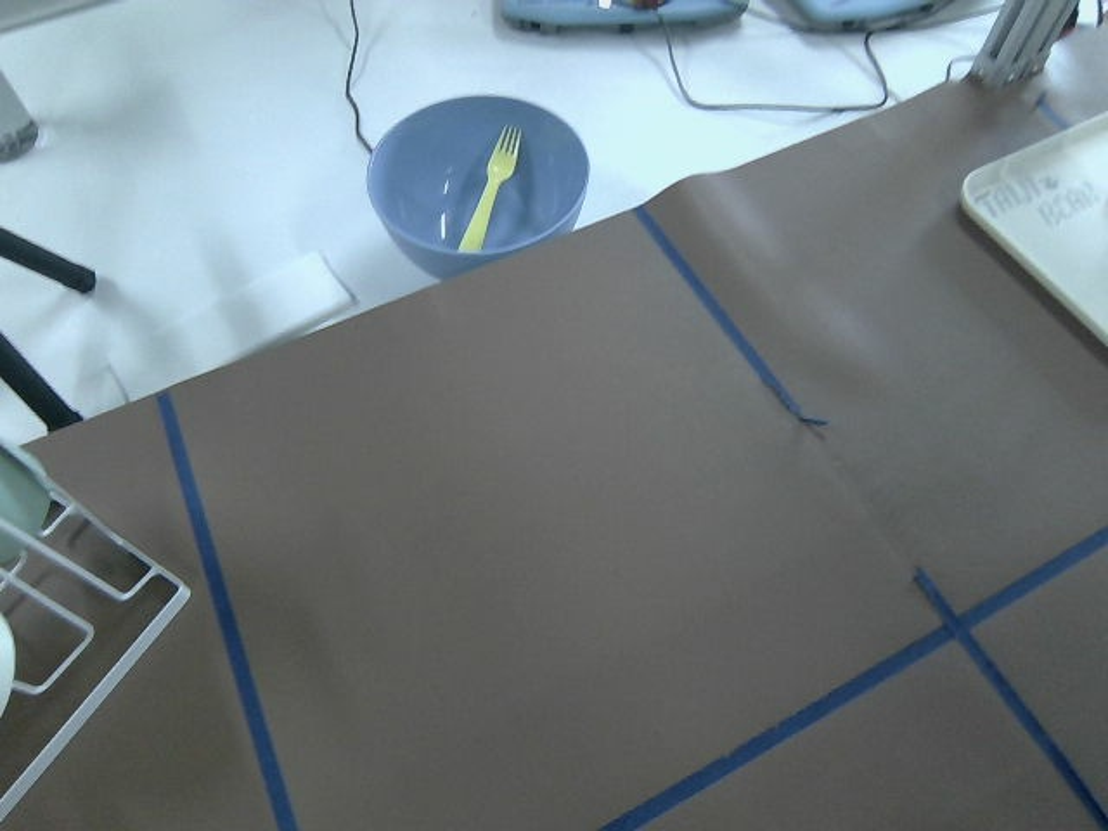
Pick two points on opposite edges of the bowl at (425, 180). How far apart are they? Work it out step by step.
Real size ≈ 20.8 cm
Edge pixels: (380, 215), (577, 138)
Size in the image = √((577 - 380)² + (215 - 138)²) = 212 px
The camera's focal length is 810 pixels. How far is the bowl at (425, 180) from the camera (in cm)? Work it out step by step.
Depth = focal length × real size / size in the image = 810 × 20.8 / 212 = 79.5 cm
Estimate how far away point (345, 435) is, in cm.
58.6
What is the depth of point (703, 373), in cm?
61.8
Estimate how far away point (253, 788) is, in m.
0.452
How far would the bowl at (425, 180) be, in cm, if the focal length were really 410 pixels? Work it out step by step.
Depth = focal length × real size / size in the image = 410 × 20.8 / 212 = 40.2 cm
